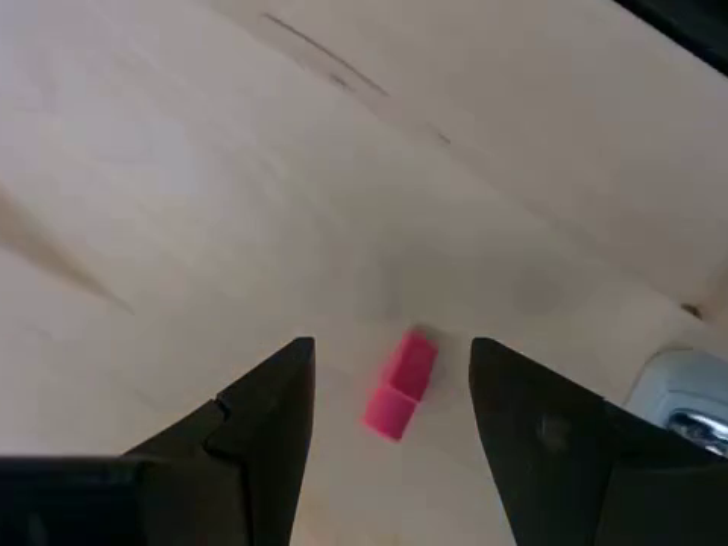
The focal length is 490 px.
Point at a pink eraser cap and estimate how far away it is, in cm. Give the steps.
Pixel: (389, 414)
Endpoints: (378, 433), (398, 392)
Size in pixels = √((398 − 378)² + (433 − 392)²) = 46 px
Real size ≈ 1.2 cm
Distance from the camera = focal length × real size ÷ size in pixels = 490 × 1.2 ÷ 46 = 12.8 cm
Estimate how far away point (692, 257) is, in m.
0.127
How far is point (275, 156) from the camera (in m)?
0.122
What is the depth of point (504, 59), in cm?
12.0
